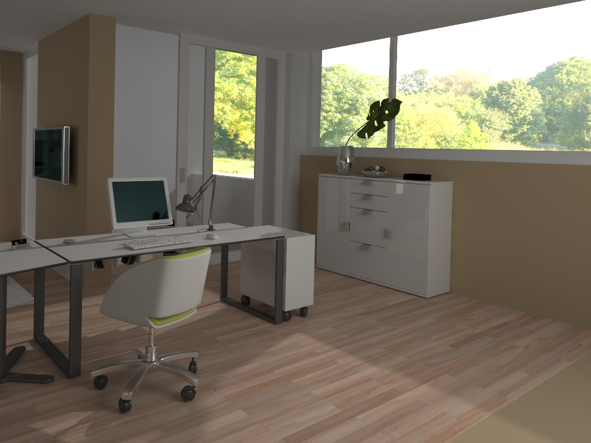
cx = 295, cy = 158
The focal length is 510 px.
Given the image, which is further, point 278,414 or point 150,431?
point 278,414

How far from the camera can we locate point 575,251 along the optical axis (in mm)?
4125

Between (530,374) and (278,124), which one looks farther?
(278,124)

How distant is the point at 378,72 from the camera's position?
584 centimetres

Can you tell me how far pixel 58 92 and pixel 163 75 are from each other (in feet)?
9.69

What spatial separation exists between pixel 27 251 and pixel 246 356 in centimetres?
154

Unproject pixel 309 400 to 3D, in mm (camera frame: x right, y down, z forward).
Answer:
(74, 1323, 2783)

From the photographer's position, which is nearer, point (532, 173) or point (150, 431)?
point (150, 431)

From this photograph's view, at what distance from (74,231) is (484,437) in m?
4.21

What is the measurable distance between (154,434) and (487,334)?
2576 millimetres

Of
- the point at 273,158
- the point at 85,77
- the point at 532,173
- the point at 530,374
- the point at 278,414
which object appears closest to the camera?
the point at 278,414

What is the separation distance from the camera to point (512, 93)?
15.2 ft

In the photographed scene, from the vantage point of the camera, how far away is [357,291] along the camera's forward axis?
16.3 ft

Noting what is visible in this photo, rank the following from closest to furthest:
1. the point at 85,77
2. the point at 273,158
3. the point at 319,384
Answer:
1. the point at 319,384
2. the point at 85,77
3. the point at 273,158

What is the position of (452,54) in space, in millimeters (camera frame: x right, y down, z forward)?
(1583, -1049, 5112)

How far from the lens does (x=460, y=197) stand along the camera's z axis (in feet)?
16.1

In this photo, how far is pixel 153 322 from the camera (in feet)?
8.73

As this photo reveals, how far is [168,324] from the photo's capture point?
2728mm

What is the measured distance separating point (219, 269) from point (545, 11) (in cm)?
415

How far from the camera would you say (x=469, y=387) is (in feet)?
9.78

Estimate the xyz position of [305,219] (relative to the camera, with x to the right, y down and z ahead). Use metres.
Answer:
(0.12, 0.79, 6.62)

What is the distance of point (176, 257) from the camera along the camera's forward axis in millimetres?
2615

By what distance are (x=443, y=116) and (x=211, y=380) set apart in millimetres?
3450
